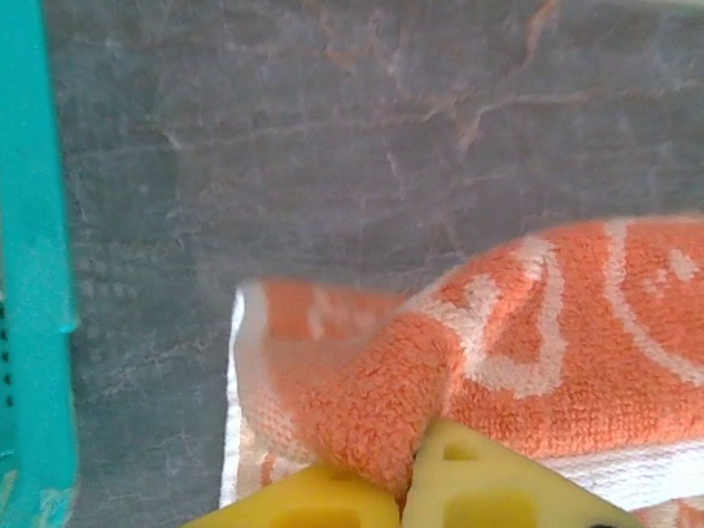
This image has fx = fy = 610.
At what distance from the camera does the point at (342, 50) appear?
29.3 cm
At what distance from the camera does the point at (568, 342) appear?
10.9 cm
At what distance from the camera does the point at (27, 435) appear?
15.7 cm
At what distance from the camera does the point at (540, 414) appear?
10.2 cm
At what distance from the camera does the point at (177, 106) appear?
28.3 cm
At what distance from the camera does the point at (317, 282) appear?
27.4 cm
